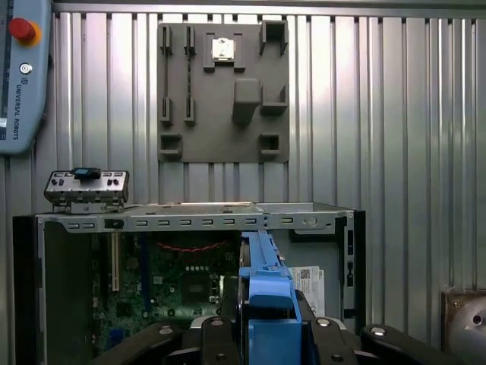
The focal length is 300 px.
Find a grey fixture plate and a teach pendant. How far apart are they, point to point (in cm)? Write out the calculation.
Grey fixture plate: pixel (222, 91), depth ≈ 46.7 cm
Teach pendant: pixel (23, 76), depth ≈ 42.8 cm
Offset across the image ≈ 28.5 cm
Depth offset = 46.7 - 42.8 = 3.9 cm
Distance = √(offset across the image² + depth offset²) = √(28.5² + 3.9²) = 28.8 cm
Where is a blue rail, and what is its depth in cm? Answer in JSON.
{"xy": [266, 297], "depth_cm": 12.1}
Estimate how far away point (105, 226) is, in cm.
30.1
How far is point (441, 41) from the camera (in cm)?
48.8
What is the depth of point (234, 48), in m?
0.46
